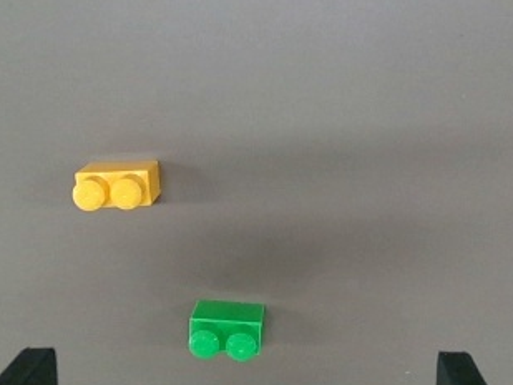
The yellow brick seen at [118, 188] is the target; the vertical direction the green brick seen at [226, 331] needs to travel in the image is up.
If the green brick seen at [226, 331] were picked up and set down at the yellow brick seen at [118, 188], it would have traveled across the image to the left.
